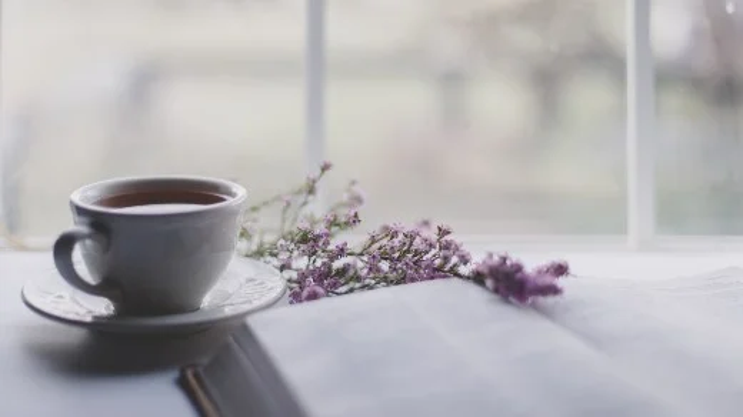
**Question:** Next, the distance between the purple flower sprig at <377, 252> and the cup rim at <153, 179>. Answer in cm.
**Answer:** 13.6

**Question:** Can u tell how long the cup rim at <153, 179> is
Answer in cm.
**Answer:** 9.6

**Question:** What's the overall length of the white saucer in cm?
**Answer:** 14.1

